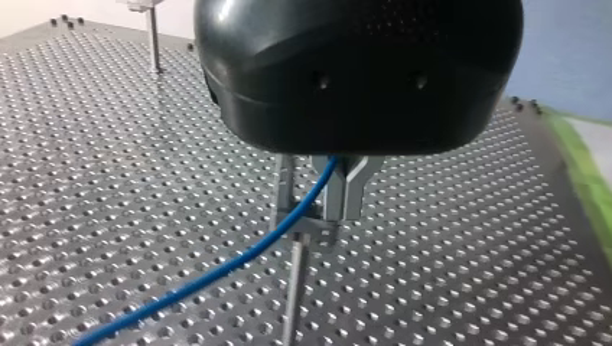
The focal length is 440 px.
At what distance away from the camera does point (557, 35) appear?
728mm

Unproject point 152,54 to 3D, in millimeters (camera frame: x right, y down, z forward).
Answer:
(-221, -185, 612)

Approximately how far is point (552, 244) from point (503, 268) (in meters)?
0.072

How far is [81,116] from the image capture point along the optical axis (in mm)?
497

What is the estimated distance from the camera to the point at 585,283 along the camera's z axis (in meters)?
0.366

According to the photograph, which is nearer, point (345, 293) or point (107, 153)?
point (345, 293)

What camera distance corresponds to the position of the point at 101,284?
0.306 metres

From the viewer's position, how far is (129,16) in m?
0.796

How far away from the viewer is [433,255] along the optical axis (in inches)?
14.66

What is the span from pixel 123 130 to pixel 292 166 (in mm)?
353

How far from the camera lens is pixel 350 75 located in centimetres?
7.6

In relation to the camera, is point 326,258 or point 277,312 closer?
point 277,312

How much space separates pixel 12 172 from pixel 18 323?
183 millimetres

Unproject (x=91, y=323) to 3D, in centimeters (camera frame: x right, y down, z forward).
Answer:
(-13.9, 8.7, 27.9)

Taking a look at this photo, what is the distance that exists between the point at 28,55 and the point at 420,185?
0.568 metres

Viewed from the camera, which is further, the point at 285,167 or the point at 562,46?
the point at 562,46

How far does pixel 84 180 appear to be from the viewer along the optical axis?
401mm
